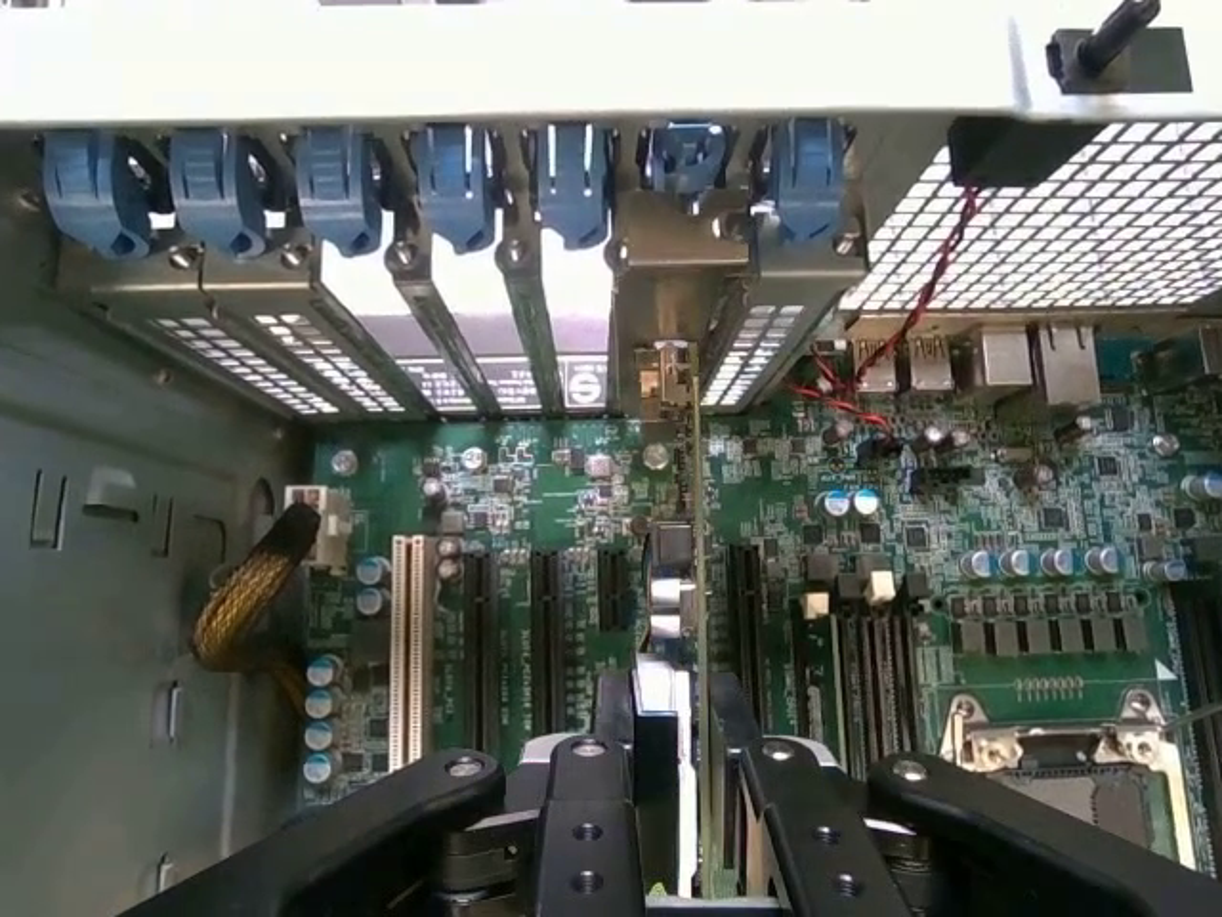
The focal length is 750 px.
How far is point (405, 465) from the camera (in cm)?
24.2
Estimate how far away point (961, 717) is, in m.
0.23
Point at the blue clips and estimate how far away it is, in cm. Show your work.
Pixel: (461, 182)
Edge pixels: (418, 192), (488, 184)
Apparent size = √((488 − 418)² + (192 − 184)²) = 70 px
Physical size ≈ 1.2 cm
Distance = focal length × physical size ÷ apparent size = 750 × 1.2 ÷ 70 = 12.9 cm
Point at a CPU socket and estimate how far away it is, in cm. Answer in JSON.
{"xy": [1062, 757], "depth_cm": 22.7}
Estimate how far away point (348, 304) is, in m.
0.15
